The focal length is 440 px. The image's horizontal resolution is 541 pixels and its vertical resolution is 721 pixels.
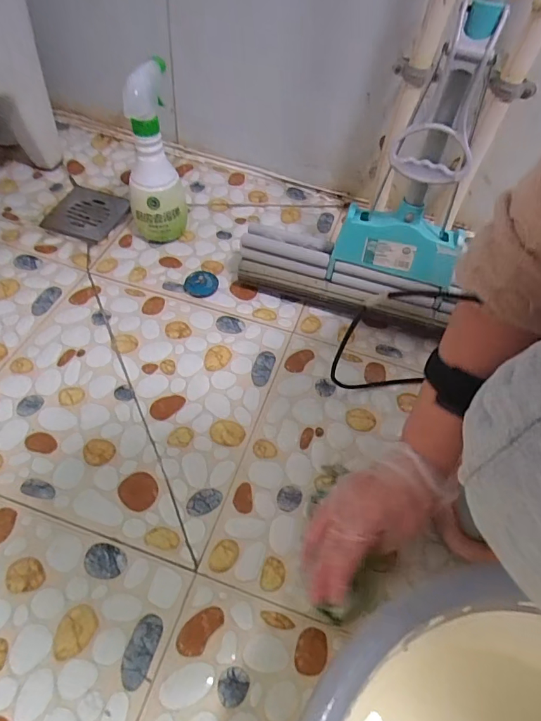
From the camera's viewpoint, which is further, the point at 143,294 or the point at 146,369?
the point at 143,294

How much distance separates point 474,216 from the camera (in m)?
0.72

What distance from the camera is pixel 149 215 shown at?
0.59m

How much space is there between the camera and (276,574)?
1.302 feet

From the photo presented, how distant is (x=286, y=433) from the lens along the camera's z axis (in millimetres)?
482

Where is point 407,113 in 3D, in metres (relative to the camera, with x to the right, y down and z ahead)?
(0.176, -0.317, 0.560)

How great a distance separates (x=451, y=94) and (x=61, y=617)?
56.1 cm

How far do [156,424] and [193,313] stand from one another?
0.16 metres

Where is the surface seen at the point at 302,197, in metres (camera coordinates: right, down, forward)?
(0.053, -0.271, 0.727)

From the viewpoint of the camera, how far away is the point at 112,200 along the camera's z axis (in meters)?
0.69

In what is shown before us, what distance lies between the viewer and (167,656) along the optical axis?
1.165 ft

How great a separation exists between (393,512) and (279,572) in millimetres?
121

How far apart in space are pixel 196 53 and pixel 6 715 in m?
0.81

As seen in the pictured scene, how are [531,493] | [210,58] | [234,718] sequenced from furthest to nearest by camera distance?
[210,58]
[234,718]
[531,493]

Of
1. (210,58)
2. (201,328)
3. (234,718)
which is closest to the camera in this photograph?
(234,718)

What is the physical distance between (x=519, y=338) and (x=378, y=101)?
0.43m

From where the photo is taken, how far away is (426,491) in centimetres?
36.6

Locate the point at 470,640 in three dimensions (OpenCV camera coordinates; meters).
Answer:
(0.166, 0.232, 0.362)

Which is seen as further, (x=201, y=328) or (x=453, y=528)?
(x=201, y=328)

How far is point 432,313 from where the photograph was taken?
55.0cm

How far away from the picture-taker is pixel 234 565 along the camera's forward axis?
0.40m

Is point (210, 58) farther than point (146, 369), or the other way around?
point (210, 58)

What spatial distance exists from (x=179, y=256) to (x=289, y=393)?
27.2 centimetres
